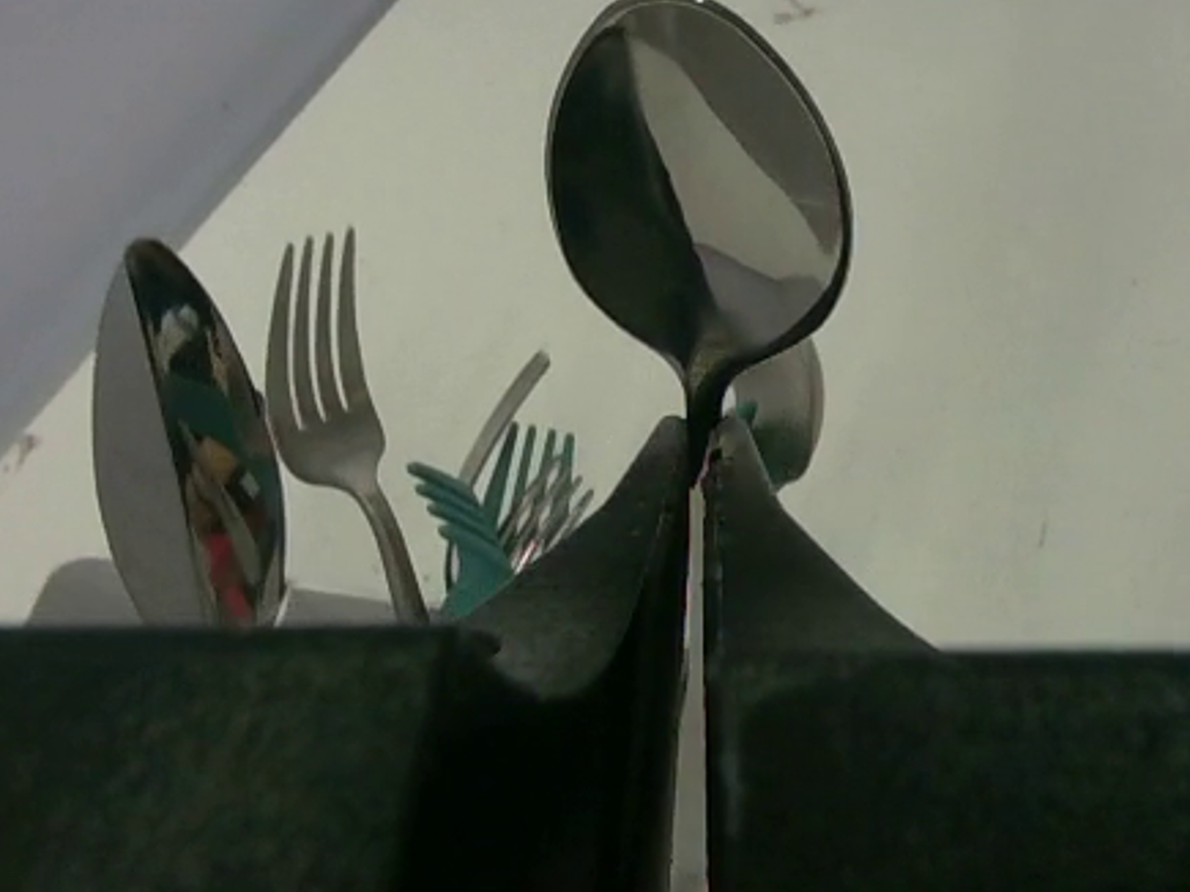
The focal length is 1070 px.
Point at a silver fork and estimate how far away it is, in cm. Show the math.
Pixel: (326, 420)
Edges: (280, 445), (382, 426)
Apparent span = √((382 - 280)² + (445 - 426)²) = 104 px
Physical span ≈ 2.3 cm
Distance = focal length · physical span / apparent span = 1070 · 2.3 / 104 = 23.7 cm
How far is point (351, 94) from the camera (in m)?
0.60
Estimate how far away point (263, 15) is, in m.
0.62
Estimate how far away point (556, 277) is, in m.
0.48
